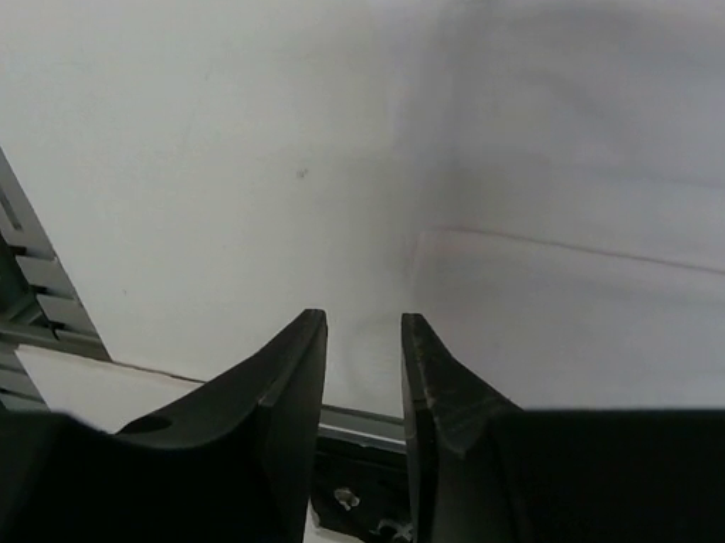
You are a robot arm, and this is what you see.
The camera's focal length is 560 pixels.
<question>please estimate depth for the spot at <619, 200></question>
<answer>The depth of the spot at <619, 200> is 17.3 centimetres.</answer>
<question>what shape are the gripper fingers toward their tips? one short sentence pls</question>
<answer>They taper to narrow, blunt tips.</answer>
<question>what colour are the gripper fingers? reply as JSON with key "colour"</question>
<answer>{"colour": "black"}</answer>
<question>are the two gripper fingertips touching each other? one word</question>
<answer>No</answer>
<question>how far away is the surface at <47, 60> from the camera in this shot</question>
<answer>By my estimate, the surface at <47, 60> is 22.0 centimetres from the camera.</answer>
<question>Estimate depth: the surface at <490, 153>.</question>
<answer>The camera depth at the surface at <490, 153> is 17.9 centimetres.</answer>
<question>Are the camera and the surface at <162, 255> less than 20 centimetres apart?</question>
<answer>no</answer>
